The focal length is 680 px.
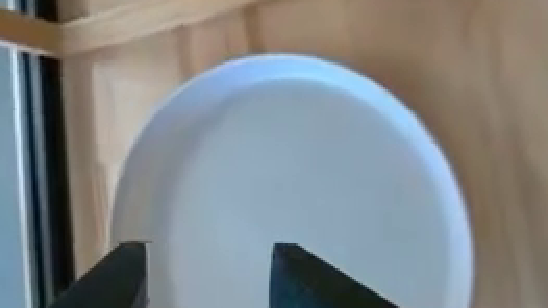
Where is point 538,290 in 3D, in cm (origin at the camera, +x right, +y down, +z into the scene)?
(10.3, 5.5, 29.1)

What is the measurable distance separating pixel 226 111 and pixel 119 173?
6.7cm

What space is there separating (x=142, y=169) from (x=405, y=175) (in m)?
0.137

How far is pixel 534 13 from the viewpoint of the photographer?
298 millimetres

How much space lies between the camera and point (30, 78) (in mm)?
403

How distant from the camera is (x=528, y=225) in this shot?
29.4cm

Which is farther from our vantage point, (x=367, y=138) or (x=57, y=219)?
(x=57, y=219)

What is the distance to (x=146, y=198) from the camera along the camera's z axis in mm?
369

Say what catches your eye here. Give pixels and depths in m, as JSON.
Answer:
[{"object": "cream plate", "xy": [244, 173], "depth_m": 0.350}]

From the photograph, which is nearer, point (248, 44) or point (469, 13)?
point (469, 13)

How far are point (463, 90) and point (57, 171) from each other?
0.234 metres

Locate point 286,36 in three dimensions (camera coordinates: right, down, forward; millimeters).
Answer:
(5, -59, 345)

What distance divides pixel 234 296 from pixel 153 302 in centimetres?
4.8

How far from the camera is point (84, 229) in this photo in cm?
39.5

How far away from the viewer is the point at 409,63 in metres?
0.318

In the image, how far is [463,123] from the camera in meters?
0.307

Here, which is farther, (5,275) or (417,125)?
(5,275)

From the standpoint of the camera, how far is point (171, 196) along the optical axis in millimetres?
369
